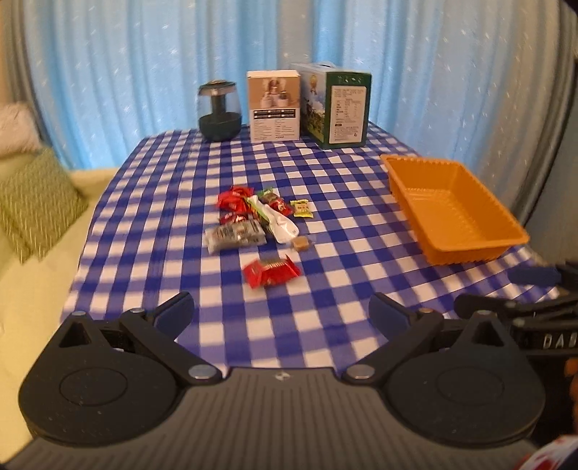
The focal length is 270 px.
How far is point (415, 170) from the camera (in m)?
0.50
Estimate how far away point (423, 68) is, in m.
0.76
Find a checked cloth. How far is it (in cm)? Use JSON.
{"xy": [145, 252], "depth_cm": 38.6}
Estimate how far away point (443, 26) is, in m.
0.63
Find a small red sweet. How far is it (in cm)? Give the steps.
Position in the image: (262, 273)
Edges: (244, 275), (298, 268)
Size in the image = √((298 - 244)² + (275 - 268)²) = 54 px
True size ≈ 7.0 cm
Depth = focal length · true size / size in the image = 270 · 7.0 / 54 = 35.0 cm
